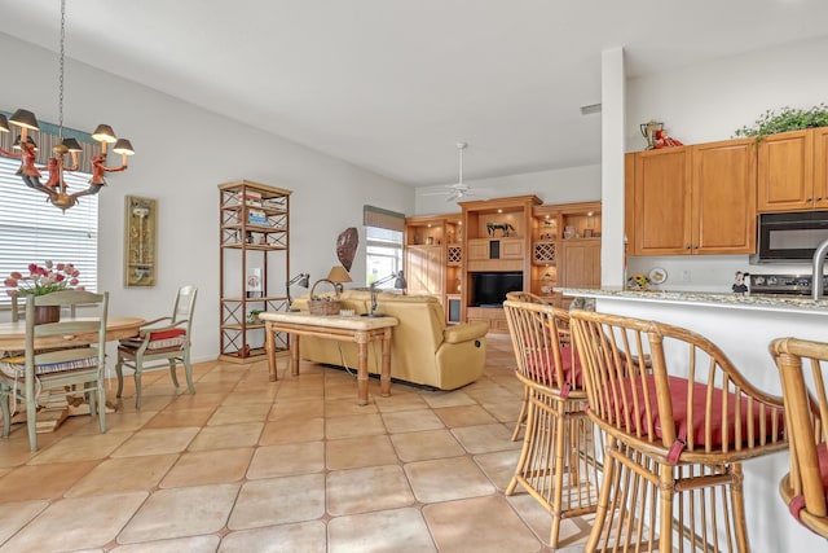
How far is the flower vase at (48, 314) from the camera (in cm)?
251.8
